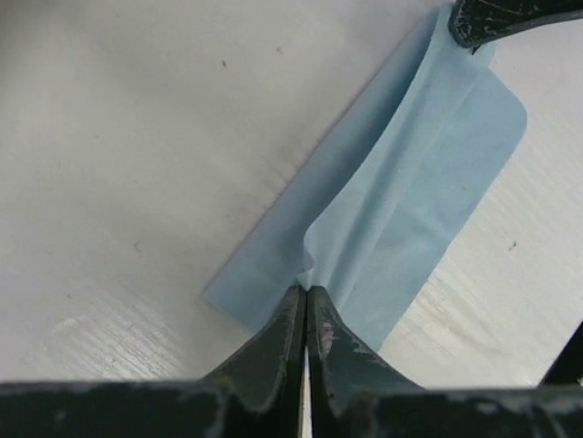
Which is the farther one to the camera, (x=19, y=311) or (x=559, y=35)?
(x=559, y=35)

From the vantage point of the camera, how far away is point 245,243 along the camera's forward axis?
6.46 inches

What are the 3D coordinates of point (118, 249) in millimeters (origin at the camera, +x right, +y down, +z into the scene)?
(-57, 10, 158)

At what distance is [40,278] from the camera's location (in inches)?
6.03

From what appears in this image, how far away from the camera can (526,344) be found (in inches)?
7.01

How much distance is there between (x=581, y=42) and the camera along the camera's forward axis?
0.631 feet

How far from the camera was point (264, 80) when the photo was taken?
17.0 cm

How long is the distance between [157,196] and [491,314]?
13.2 centimetres

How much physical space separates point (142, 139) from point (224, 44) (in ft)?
0.145

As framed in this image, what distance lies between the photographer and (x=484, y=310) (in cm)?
17.6

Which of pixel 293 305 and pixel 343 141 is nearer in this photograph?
pixel 293 305

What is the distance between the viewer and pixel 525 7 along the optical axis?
0.142 m

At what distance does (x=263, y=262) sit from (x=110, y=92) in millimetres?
77

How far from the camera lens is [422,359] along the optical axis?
0.171 meters

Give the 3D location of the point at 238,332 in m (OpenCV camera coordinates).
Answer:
(-0.018, 0.039, 0.161)

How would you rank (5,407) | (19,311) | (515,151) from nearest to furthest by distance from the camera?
(5,407) < (19,311) < (515,151)

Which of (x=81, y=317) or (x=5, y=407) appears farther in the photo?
(x=81, y=317)

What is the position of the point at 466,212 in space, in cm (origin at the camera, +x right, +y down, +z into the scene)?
(6.8, -0.3, 17.8)

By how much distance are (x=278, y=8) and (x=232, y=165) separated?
6.1 centimetres

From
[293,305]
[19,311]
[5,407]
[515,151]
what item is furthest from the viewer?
[515,151]

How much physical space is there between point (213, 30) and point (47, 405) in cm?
15.7

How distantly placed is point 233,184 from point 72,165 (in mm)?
53

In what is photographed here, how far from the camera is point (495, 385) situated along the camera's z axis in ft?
0.572
